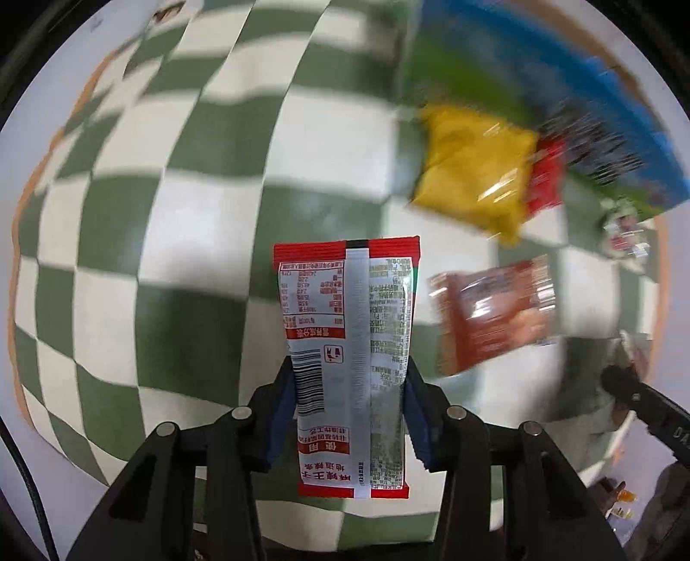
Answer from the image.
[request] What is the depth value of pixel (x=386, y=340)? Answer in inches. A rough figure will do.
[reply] 4 in
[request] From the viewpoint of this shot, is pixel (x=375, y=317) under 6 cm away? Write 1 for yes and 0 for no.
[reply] 0
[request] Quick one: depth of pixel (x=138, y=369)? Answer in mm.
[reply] 129 mm
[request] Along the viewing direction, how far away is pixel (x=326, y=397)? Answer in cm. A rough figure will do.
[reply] 10 cm
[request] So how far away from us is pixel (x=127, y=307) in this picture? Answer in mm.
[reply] 131 mm
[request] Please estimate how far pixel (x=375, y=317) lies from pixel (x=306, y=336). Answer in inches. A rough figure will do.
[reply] 1 in
